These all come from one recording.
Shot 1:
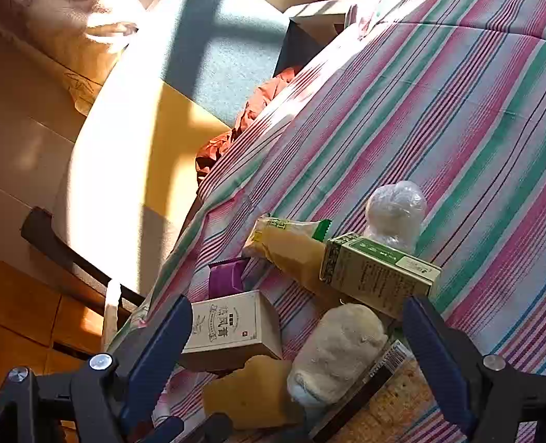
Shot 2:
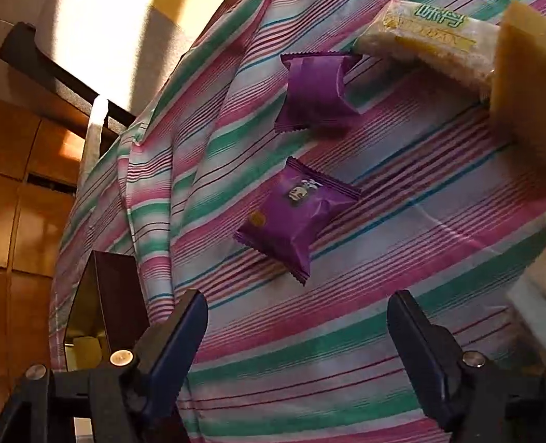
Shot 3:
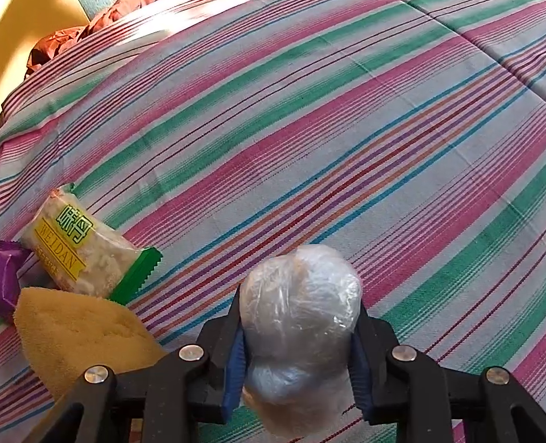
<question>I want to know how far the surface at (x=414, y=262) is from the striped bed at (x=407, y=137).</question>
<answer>2.8 inches</answer>
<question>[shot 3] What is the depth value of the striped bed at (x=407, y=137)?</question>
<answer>6.4 inches</answer>
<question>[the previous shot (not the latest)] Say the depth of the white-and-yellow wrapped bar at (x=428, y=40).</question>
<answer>5.5 inches</answer>
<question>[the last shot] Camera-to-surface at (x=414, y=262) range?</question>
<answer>5.3 inches</answer>
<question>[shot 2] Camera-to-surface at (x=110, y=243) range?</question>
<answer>17.3 inches</answer>
